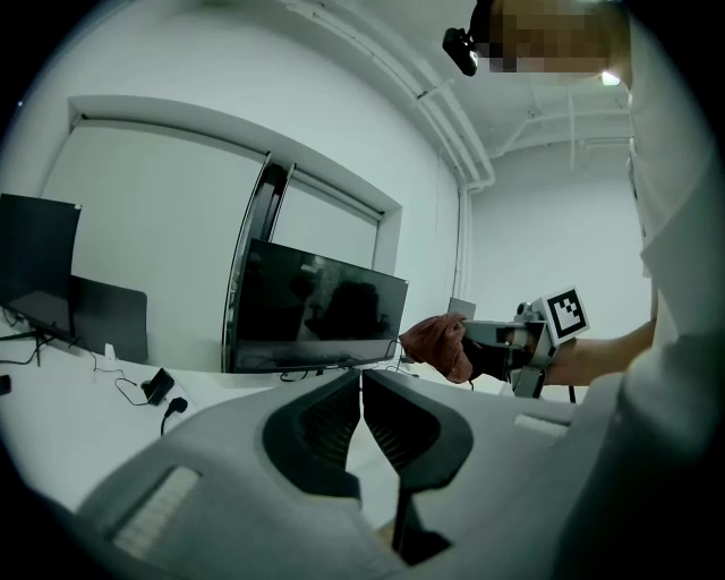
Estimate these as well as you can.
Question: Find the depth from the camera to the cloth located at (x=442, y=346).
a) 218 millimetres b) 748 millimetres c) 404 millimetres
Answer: a) 218 millimetres

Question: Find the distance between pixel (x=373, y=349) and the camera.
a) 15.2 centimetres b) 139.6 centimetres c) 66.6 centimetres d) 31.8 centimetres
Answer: c) 66.6 centimetres

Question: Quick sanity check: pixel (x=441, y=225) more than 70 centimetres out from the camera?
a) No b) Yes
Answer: b) Yes

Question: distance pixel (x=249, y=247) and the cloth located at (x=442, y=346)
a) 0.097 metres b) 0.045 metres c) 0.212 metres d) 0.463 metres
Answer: d) 0.463 metres

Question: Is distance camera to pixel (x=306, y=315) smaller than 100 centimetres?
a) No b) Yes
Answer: b) Yes

